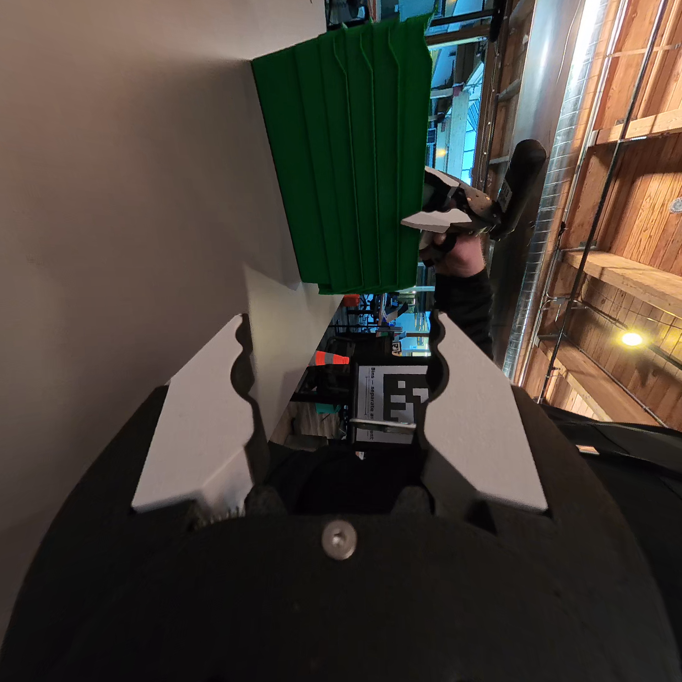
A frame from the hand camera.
Pixel x=393, y=260 has a depth from the camera of 40.8 cm.
From the viewpoint of this photo, pixel x=507, y=571 is 4.5 cm away.
From the viewpoint of this photo, pixel x=188, y=349 is 21.8 cm away.
The z-distance from the camera to pixel x=374, y=459 is 36.4 cm.
Between pixel x=629, y=263 and pixel x=122, y=253, the greater distance from the camera belongs to pixel x=629, y=263.
